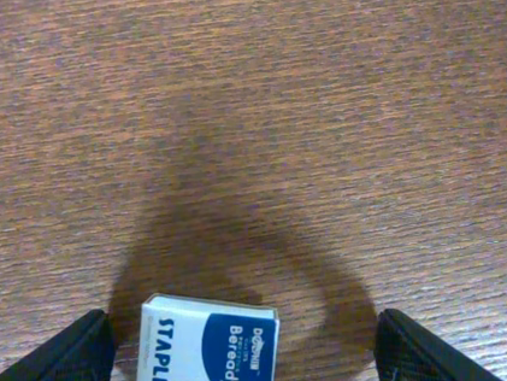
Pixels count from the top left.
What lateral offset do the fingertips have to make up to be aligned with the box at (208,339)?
Left by 0.8 centimeters.
